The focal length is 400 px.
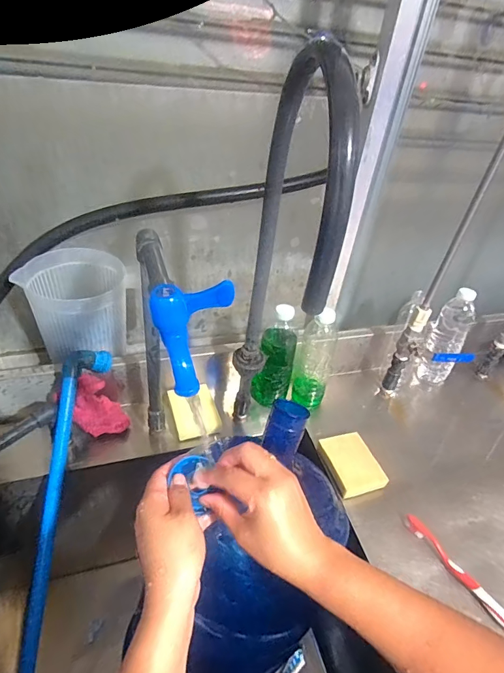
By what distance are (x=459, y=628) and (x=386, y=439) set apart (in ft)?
1.335

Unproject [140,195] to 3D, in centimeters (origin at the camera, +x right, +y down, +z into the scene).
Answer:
(-18.0, -22.7, 63.6)

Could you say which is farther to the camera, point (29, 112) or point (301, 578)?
point (29, 112)

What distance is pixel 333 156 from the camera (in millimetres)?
279

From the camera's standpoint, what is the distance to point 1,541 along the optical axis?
2.053ft

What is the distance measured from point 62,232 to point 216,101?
0.300 metres

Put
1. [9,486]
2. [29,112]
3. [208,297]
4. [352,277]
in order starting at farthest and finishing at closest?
[352,277] > [9,486] > [29,112] > [208,297]

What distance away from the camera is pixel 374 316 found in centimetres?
88.5

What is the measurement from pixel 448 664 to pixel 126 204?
0.642 metres

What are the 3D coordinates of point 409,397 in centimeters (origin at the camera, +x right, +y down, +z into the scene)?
(33.7, 13.0, 84.4)

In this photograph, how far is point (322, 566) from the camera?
0.340 meters

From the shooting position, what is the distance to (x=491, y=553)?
572mm

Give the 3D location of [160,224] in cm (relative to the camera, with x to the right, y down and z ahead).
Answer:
(-15.9, -19.4, 68.4)

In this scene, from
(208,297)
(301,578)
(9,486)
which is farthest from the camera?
(9,486)

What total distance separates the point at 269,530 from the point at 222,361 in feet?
1.375

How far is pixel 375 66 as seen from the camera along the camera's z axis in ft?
1.900

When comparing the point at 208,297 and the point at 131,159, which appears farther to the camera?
the point at 131,159

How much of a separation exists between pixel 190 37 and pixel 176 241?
34.8cm

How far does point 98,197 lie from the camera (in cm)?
62.2

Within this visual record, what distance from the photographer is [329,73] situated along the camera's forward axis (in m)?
0.281

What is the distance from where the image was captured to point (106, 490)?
0.670 metres

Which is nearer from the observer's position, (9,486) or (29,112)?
(29,112)

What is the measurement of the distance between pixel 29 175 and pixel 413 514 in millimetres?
759
